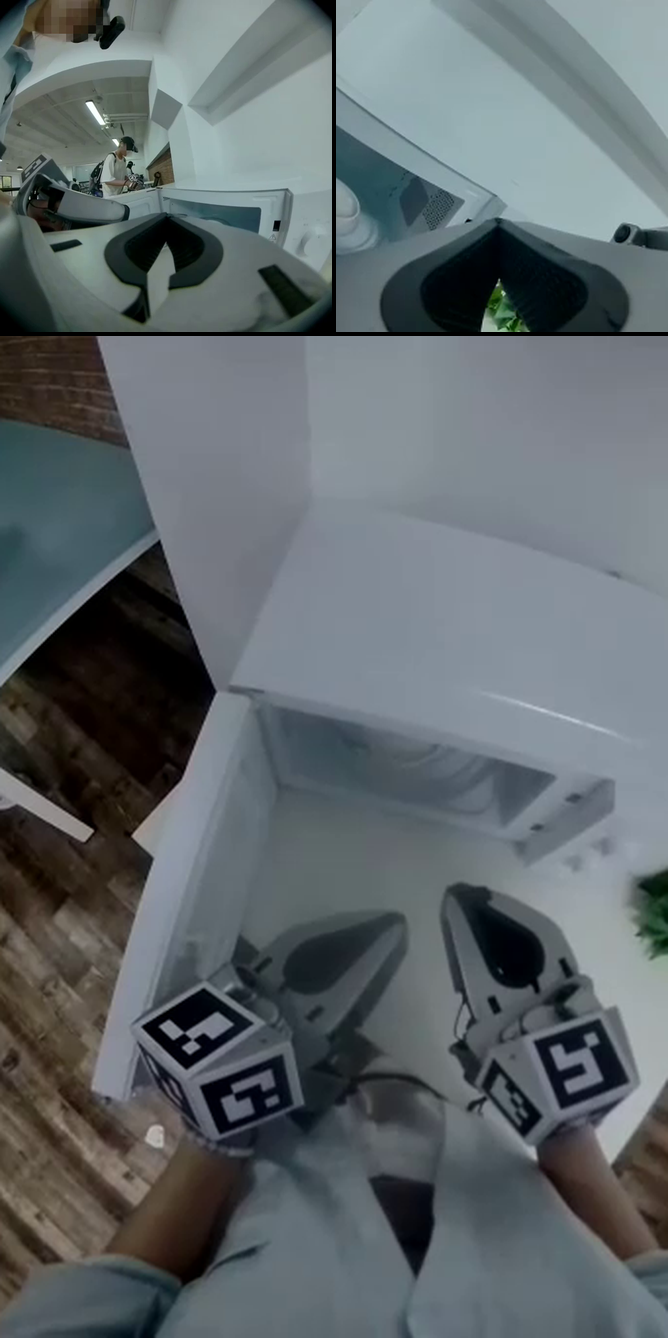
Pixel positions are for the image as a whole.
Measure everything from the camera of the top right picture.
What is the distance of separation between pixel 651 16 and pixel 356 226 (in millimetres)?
1027

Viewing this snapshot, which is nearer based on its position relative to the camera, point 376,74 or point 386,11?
point 386,11

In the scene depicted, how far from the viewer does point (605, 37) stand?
0.47 m

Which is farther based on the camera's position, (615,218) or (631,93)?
(615,218)

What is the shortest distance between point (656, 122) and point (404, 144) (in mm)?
724

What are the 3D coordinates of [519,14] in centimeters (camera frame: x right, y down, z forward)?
(5.5, -45.5, 50.5)

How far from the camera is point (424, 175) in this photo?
250mm

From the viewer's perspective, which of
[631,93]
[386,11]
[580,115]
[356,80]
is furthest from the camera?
[580,115]

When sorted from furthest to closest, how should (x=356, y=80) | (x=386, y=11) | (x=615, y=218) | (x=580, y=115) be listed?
(x=615, y=218)
(x=580, y=115)
(x=356, y=80)
(x=386, y=11)

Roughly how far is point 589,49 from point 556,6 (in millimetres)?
153

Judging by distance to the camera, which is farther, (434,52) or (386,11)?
(434,52)

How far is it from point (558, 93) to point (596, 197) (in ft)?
1.37

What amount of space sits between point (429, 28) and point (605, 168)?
2.520 ft

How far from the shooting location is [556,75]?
1.992ft

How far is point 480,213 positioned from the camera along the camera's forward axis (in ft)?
1.08

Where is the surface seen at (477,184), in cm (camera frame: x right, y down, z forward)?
(-3.6, 2.8, 30.5)

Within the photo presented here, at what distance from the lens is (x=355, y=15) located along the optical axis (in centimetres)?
27.9

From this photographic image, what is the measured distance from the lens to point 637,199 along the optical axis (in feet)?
2.71

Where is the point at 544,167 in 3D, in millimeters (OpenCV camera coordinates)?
(136, 6, 665)

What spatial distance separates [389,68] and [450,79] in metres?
0.18

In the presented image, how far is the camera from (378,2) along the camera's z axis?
0.971 feet

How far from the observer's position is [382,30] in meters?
0.39

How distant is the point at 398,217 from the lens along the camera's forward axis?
39.9cm
